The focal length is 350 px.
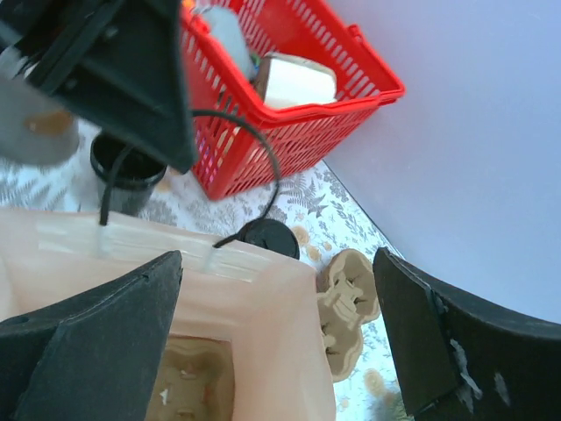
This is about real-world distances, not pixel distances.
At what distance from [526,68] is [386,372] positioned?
0.498 metres

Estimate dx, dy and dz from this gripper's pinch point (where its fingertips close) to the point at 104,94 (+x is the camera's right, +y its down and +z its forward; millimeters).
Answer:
(-84, -77, 16)

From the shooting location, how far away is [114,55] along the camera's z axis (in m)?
0.155

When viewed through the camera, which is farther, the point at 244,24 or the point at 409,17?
the point at 244,24

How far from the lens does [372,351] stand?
1.839 ft

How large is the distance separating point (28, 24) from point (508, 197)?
2.072ft

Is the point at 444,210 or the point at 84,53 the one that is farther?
the point at 444,210

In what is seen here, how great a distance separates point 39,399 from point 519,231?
2.169ft

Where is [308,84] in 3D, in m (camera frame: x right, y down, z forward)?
(0.040, -0.191, 0.506)

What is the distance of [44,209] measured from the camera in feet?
1.469

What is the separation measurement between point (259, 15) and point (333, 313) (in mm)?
602

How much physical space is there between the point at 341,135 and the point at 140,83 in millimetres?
479

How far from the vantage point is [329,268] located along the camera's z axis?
1.745ft

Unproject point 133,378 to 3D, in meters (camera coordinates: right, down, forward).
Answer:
(-0.043, 0.048, 0.101)

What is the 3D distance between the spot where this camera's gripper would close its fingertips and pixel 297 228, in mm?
476

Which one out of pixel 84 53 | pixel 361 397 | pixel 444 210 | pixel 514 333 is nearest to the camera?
pixel 514 333

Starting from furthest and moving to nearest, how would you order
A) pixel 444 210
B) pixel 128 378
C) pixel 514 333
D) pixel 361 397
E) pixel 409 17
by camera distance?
pixel 444 210
pixel 409 17
pixel 361 397
pixel 128 378
pixel 514 333

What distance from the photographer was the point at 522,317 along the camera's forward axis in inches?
3.16

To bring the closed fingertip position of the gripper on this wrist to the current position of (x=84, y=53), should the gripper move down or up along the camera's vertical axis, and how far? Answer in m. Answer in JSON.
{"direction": "up", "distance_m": 0.088}

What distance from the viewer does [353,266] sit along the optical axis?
571mm

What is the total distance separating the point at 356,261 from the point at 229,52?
0.389m

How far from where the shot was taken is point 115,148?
440 mm

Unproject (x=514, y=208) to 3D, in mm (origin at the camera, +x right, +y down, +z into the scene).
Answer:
(379, -10, 553)

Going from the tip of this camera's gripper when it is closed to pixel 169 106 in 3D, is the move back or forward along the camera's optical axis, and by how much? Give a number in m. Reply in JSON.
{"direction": "forward", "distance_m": 0.029}

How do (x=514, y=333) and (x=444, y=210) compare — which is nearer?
(x=514, y=333)

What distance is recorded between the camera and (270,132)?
418 millimetres

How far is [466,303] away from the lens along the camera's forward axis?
87 mm
